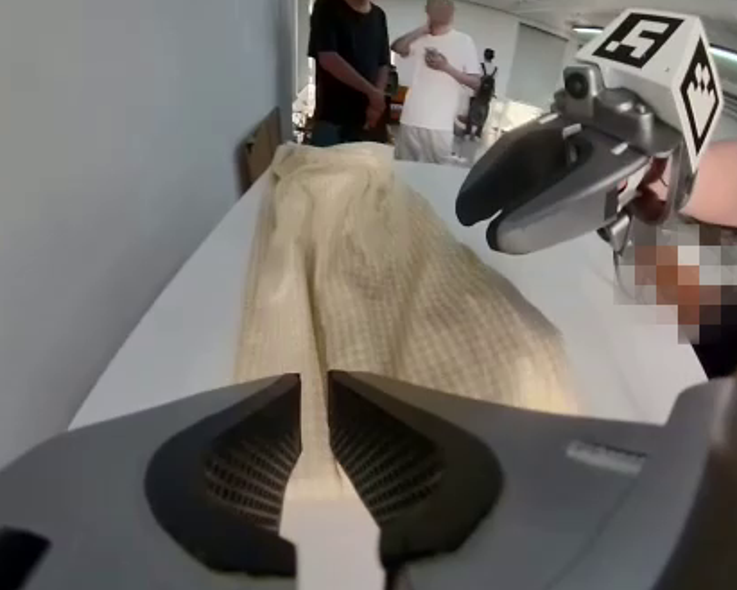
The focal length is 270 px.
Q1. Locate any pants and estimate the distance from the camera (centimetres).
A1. (388, 273), 26 cm

